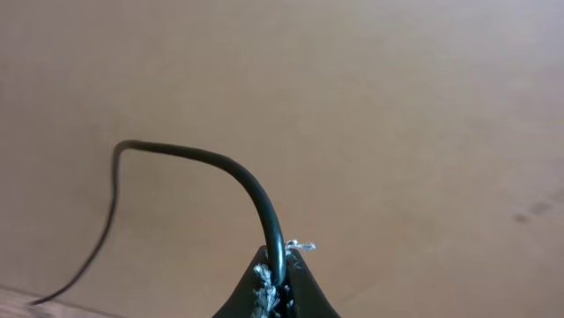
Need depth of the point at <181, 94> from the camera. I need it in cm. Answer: 26.5 cm
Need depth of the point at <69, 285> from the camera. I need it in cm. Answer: 42.2 cm
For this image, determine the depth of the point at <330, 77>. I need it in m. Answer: 0.260 m
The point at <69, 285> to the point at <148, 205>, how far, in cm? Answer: 22.6 cm
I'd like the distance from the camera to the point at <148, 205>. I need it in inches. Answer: 13.2 in
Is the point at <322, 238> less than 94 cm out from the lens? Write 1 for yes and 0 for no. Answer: 1
